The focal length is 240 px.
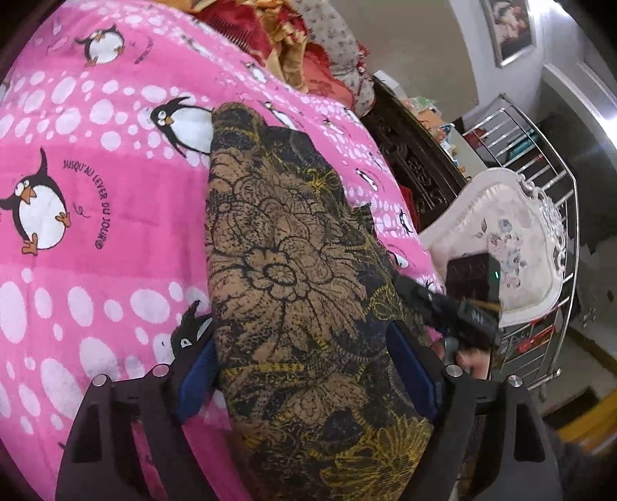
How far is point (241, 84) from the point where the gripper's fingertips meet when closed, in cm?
20.3

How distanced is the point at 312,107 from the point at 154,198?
1.293ft

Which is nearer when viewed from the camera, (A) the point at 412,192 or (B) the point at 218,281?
(B) the point at 218,281

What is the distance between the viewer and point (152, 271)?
9.0 cm

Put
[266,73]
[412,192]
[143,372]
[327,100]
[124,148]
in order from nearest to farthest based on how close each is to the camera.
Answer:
[143,372] < [124,148] < [266,73] < [327,100] < [412,192]

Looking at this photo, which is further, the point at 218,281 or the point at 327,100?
the point at 327,100

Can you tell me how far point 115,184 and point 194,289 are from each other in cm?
6.8

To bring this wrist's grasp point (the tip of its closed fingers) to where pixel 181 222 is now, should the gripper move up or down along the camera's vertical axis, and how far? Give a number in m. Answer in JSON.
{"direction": "up", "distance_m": 0.054}

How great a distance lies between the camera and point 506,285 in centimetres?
50.6

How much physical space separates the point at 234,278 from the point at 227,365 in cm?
4.1

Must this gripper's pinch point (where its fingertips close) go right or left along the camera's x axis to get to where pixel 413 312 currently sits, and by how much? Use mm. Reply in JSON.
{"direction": "right", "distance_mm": 91}

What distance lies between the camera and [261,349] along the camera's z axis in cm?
9.9

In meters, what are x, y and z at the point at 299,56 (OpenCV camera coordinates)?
(-0.031, -0.646, 0.551)

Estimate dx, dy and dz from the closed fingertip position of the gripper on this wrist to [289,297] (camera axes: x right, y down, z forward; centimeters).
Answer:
(-1.0, -1.5, -1.0)

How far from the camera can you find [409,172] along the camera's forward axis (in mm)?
1027

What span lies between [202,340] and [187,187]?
8.3 centimetres

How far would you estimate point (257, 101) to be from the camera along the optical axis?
0.177 meters

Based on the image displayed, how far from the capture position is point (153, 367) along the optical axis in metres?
0.068

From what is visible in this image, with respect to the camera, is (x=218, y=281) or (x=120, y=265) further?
(x=218, y=281)

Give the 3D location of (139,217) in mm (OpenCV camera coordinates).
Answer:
(-82, -20, 92)

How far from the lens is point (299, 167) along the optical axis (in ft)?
0.633

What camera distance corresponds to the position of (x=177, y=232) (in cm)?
10.7

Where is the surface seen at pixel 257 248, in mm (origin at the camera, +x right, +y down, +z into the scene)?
(-27, -6, 122)

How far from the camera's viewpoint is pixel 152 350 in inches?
2.95

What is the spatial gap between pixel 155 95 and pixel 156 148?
0.141 feet

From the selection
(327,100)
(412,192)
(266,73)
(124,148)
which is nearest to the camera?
(124,148)

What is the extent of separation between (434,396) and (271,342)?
73mm
